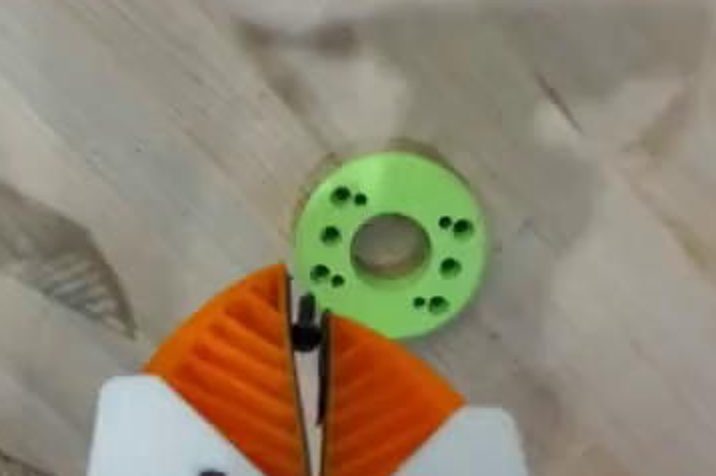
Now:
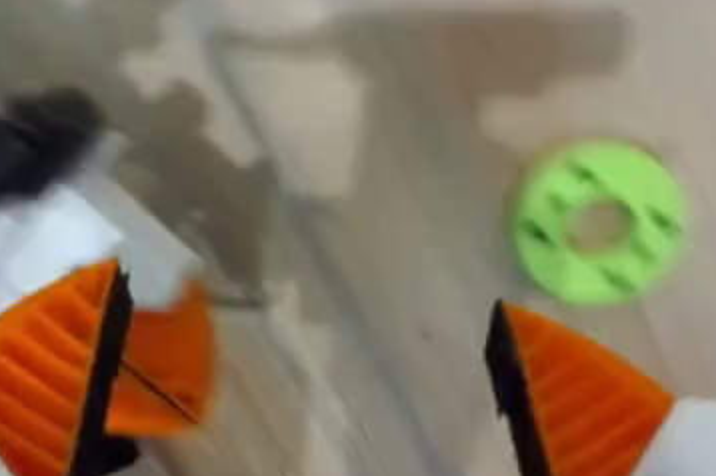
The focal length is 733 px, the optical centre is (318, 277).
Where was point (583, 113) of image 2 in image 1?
[338, 129]
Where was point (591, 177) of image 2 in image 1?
[363, 199]
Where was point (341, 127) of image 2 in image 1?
[88, 214]
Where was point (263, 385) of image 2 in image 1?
out of view
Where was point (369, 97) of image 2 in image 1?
[105, 175]
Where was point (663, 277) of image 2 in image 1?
[494, 285]
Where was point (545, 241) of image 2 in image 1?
[335, 282]
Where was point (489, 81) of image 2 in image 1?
[224, 123]
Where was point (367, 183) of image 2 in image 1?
[136, 266]
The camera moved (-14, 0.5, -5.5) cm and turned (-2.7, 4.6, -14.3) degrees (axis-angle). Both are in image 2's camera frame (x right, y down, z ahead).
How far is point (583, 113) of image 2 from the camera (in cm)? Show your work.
In image 1: (338, 129)
Lens distortion: small
Without the rotation = (338, 129) rotated by (2.7, -4.6, 14.3) degrees = (320, 96)
Parallax in x = 320 − 583 = -263 px
Pixels from centre = 320 − 318 = 2 px
Depth = (focal length × move right − pixels from centre × move ahead) / parallax = (733 × (-14) − 2 × (-5.5)) / (-263) = (-10262 − (-11)) / (-263) = -10251 / (-263) = 39.0 cm
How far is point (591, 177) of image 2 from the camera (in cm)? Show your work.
In image 1: (363, 199)
Lens distortion: small
Without the rotation = (363, 199) rotated by (2.7, -4.6, 14.3) degrees = (327, 171)
Parallax in x = 327 − 591 = -264 px
Pixels from centre = 327 − 318 = 9 px
Depth = (focal length × move right − pixels from centre × move ahead) / parallax = (733 × (-14) − 9 × (-5.5)) / (-264) = (-10262 − (-49.5)) / (-264) = -10212.5 / (-264) = 38.7 cm
